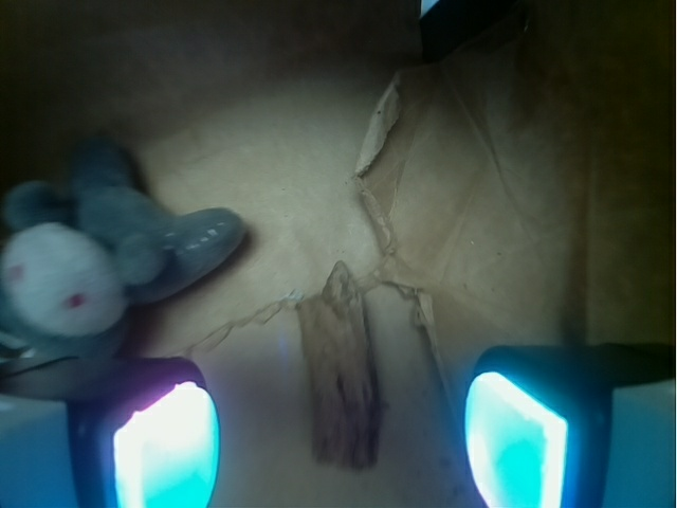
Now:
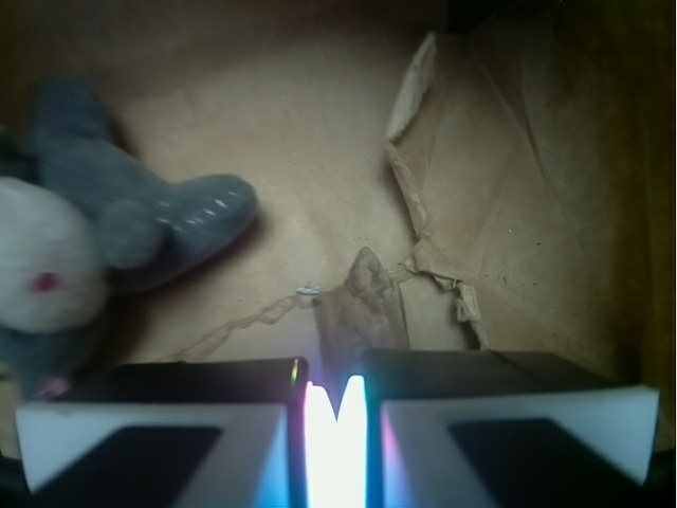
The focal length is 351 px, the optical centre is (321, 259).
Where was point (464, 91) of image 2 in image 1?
[434, 117]
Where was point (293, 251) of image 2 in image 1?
[281, 263]
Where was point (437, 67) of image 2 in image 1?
[406, 98]
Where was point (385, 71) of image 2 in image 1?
[363, 101]
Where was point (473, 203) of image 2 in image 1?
[437, 220]
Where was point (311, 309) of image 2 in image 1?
[295, 312]
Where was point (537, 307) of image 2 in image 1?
[494, 310]
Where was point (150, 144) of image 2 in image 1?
[163, 175]
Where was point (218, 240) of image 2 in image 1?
[216, 261]
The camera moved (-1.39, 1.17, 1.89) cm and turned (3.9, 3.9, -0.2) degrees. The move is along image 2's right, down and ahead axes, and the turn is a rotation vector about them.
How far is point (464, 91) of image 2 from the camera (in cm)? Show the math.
In image 1: (434, 117)
Lens distortion: small
With the camera's turn undone = (434, 117) rotated by (-3.9, -3.9, 0.2) degrees = (406, 147)
Disparity in x = 406 - 464 = -58 px
Pixels from centre = 406 - 321 = 85 px
Depth = (focal length * move right - pixels from centre * move ahead) / disparity = (351 * (-1.39) - 85 * 1.89) / (-58) = (-487.89 - 160.65) / (-58) = -648.54 / (-58) = 11.2 cm
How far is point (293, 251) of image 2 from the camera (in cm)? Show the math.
In image 1: (281, 263)
Lens distortion: small
With the camera's turn undone = (281, 263) rotated by (-3.9, -3.9, 0.2) degrees = (256, 287)
Disparity in x = 256 - 293 = -37 px
Pixels from centre = 256 - 321 = -65 px
Depth = (focal length * move right - pixels from centre * move ahead) / disparity = (351 * (-1.39) - (-65) * 1.89) / (-37) = (-487.89 - (-122.85)) / (-37) = -365.04 / (-37) = 9.9 cm
